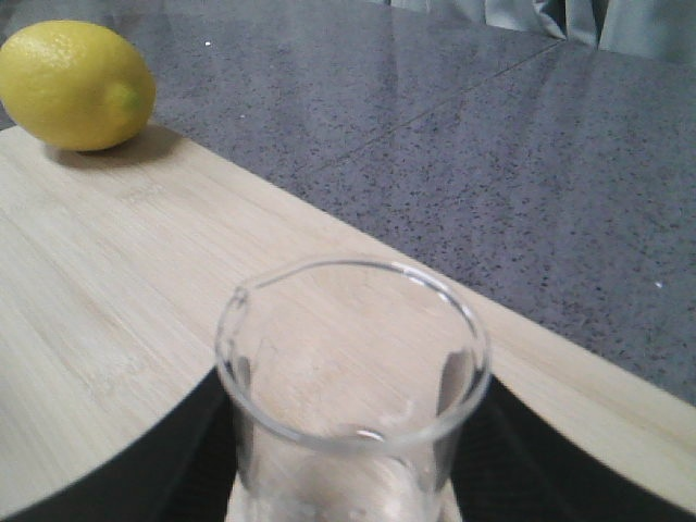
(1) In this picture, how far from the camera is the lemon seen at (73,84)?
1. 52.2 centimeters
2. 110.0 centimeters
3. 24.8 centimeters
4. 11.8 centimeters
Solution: 3
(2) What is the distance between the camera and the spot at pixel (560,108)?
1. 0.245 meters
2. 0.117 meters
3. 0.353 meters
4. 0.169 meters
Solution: 3
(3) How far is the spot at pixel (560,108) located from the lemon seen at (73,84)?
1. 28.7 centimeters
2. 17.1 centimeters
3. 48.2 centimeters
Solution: 1
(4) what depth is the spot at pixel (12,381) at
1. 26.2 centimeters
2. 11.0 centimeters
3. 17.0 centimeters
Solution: 3
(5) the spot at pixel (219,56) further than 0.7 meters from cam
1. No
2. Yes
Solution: 1
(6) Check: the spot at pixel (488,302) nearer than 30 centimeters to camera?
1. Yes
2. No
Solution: 1
